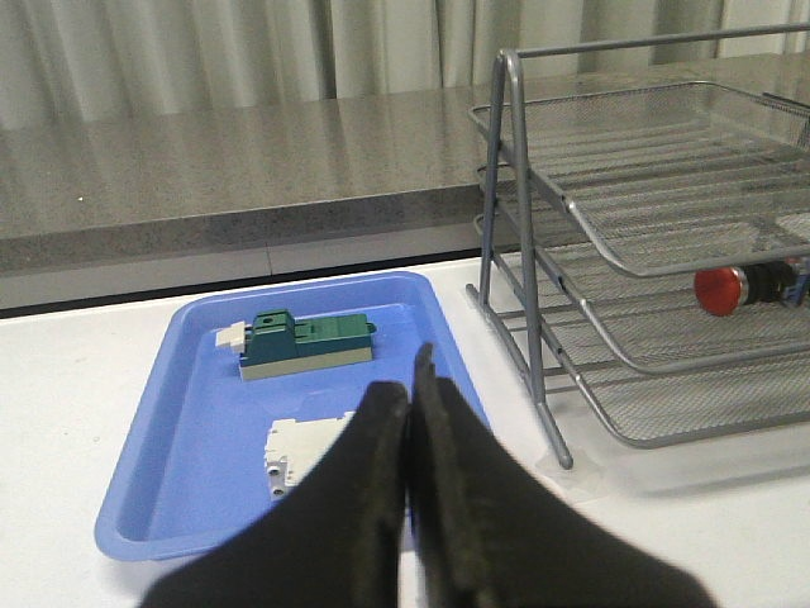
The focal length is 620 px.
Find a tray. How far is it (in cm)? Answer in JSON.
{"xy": [190, 480], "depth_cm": 45.5}
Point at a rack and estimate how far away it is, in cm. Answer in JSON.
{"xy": [671, 180], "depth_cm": 51.4}
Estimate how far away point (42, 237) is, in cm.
67.5
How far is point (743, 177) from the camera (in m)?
0.510
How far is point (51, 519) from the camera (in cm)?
43.7
